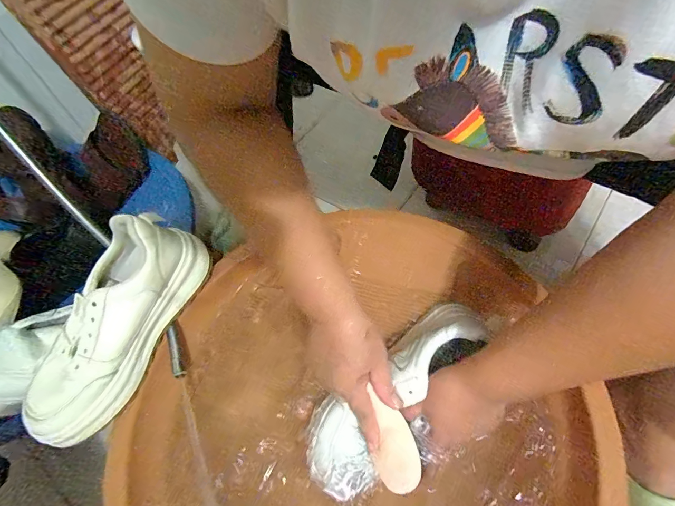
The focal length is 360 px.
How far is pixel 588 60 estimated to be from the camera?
0.147m

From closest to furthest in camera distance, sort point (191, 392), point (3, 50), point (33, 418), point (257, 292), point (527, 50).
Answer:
point (527, 50), point (33, 418), point (191, 392), point (257, 292), point (3, 50)

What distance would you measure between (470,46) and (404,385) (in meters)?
0.288

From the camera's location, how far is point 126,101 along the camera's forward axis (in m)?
0.728

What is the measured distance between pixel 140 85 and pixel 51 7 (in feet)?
0.528

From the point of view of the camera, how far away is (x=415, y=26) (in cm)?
16.0

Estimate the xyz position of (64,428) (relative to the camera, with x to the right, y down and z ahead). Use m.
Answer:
(-0.263, 0.171, 0.358)

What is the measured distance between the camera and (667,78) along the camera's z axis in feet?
0.444

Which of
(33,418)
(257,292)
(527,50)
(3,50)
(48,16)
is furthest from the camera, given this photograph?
(3,50)

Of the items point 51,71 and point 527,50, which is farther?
point 51,71

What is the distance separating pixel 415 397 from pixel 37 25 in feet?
2.542

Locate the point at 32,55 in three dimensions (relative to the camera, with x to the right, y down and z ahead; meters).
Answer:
(-0.575, -0.372, 0.724)

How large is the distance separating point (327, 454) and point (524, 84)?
0.365 m

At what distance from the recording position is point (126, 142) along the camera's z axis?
2.459 ft

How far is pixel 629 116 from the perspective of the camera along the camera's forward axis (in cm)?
15.3

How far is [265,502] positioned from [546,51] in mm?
430

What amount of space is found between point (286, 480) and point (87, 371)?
0.225m

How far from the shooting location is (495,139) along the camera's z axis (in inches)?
7.89

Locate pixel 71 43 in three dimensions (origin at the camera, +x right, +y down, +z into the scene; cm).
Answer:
(-44.5, -35.1, 64.0)

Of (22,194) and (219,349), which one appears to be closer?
(219,349)

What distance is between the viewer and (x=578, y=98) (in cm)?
15.9

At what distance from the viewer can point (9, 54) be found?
0.689 m

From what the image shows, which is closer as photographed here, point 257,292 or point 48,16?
point 257,292
